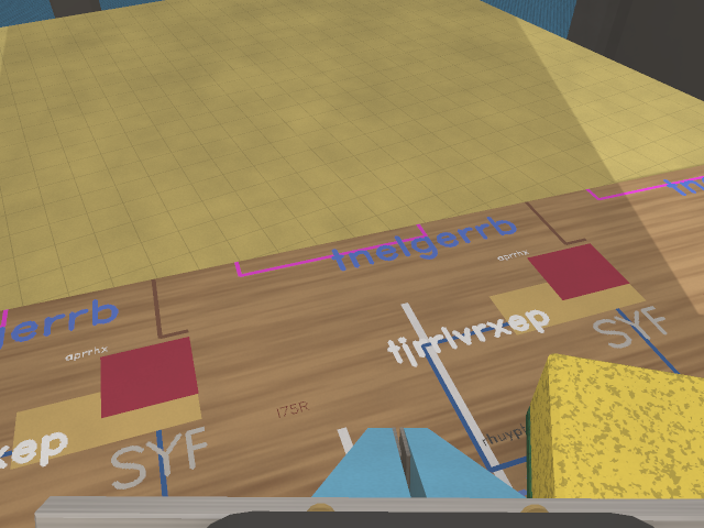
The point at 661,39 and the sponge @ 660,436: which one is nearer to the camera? Looks like the sponge @ 660,436.
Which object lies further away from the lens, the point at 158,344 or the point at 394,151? The point at 394,151 lies farther out.
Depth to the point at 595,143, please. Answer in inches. Somewhere near 13.9 inches.
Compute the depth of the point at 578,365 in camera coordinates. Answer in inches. Maybe 7.1 inches.
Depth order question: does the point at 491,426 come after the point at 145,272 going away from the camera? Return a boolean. False
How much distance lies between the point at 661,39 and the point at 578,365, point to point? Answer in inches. 57.8 inches
